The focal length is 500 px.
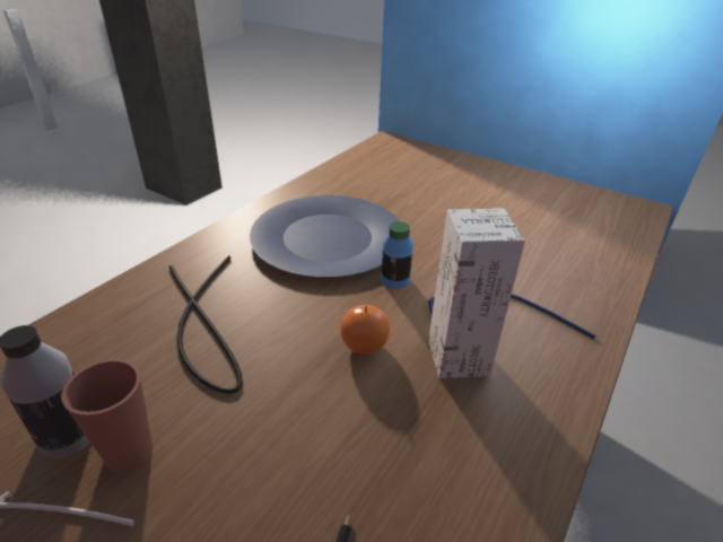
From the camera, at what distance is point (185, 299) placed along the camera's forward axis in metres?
0.725

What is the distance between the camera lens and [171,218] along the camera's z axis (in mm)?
2240

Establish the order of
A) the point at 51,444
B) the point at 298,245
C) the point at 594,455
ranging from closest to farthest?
the point at 51,444 < the point at 298,245 < the point at 594,455

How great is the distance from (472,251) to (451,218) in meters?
0.050

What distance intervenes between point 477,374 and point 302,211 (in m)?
0.460

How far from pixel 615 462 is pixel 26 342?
1353mm

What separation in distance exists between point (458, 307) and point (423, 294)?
0.658 feet

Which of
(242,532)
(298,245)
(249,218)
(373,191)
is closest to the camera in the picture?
(242,532)

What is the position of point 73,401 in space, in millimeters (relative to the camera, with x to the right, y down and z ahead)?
(-267, 121, 468)

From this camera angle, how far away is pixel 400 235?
2.333 ft

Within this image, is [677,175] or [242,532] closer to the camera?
[242,532]

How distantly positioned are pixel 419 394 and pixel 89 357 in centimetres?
41.2

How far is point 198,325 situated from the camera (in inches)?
26.84

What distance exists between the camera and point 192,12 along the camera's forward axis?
2014 mm

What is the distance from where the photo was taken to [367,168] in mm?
1102

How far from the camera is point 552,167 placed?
109.4 cm

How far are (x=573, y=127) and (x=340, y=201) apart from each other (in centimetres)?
50.6

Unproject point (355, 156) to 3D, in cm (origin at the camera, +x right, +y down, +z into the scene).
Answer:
(-1.4, -26.3, 115.5)

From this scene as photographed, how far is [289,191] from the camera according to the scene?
100.6cm

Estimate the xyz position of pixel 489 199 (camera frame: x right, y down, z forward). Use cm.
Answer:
(25.5, -14.3, 100.2)

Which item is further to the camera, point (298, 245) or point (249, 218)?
point (249, 218)

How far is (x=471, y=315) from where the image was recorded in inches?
22.02
